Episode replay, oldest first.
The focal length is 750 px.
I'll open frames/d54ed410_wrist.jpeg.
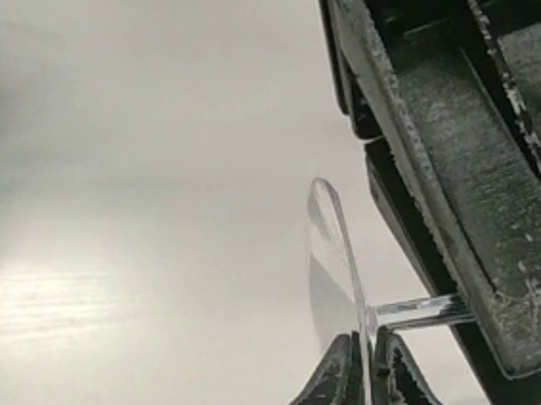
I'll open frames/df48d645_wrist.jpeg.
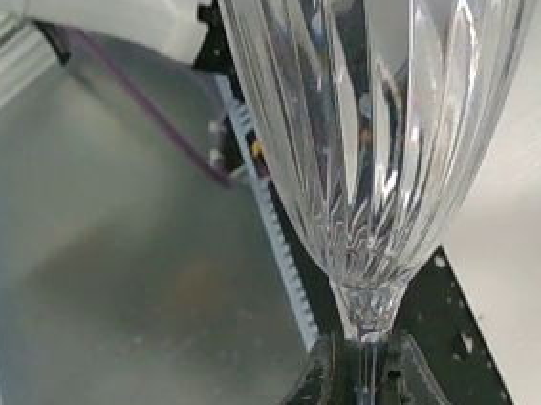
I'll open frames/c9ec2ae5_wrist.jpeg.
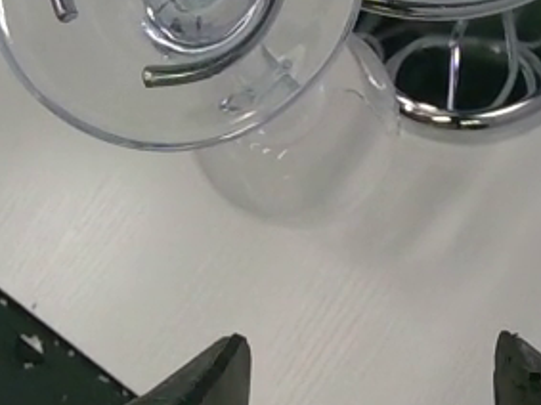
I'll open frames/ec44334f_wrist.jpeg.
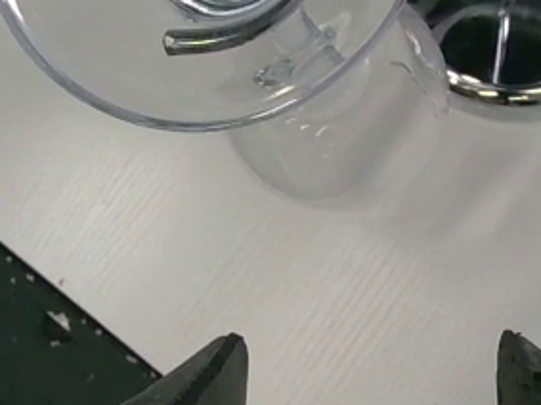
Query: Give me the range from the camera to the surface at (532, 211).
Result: 34.2 cm
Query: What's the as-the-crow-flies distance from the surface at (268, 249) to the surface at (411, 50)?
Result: 11.9 cm
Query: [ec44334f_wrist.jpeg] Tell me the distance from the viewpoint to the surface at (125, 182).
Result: 40.4 cm
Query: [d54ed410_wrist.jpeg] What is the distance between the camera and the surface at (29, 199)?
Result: 57.2 cm
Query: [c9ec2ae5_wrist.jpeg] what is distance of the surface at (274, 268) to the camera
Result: 39.3 cm
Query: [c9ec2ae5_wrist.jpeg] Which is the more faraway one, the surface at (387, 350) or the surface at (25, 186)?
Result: the surface at (25, 186)
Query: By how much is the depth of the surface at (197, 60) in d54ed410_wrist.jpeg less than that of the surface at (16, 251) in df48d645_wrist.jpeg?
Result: 15.9 cm
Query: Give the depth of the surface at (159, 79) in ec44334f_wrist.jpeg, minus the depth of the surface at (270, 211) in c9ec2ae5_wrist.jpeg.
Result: -27.7 cm
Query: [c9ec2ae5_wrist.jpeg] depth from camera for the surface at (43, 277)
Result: 42.3 cm
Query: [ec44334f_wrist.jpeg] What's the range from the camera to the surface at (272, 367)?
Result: 37.0 cm
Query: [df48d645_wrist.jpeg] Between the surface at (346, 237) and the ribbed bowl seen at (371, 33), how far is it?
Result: 3.0 cm
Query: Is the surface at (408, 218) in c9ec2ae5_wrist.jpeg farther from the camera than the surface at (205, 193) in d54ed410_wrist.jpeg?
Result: nope
